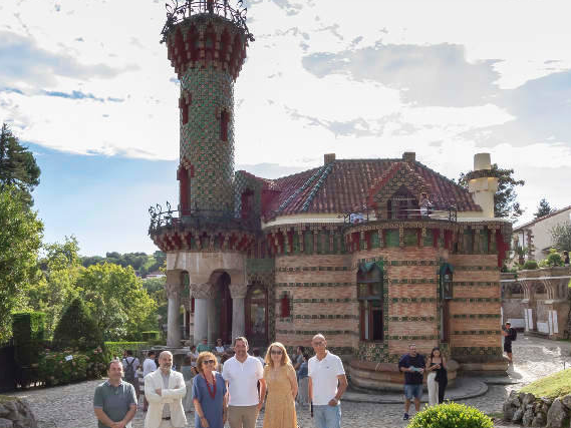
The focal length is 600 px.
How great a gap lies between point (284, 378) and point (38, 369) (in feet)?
70.8

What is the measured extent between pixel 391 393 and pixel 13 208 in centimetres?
1405

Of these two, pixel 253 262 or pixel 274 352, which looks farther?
pixel 253 262

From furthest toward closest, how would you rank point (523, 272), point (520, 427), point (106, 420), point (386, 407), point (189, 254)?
point (523, 272), point (189, 254), point (386, 407), point (520, 427), point (106, 420)

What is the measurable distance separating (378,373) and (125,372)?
8.79m

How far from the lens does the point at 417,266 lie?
2183cm

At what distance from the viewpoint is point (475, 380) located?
23375 mm

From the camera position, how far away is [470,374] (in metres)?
24.4

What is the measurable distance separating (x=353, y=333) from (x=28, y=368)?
15.0 m

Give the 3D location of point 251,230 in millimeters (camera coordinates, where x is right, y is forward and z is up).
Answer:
(-1466, 25651, -673)

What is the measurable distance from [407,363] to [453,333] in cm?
1003

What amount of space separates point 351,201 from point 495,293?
6749mm

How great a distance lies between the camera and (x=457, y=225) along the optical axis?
22.5 meters

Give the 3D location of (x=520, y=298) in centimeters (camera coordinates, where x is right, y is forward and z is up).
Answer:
(1727, 4616, -619)

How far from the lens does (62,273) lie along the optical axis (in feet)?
139

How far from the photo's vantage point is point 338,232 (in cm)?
2426

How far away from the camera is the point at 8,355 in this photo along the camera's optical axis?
27.3 m

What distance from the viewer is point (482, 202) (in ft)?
84.3

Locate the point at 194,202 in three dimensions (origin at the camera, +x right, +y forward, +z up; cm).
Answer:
(-384, 2513, 47)

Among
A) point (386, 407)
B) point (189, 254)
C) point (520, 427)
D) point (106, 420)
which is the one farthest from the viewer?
point (189, 254)

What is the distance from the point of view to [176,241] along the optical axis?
81.3 ft

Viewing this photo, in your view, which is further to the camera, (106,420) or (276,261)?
(276,261)

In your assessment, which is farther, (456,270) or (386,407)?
(456,270)
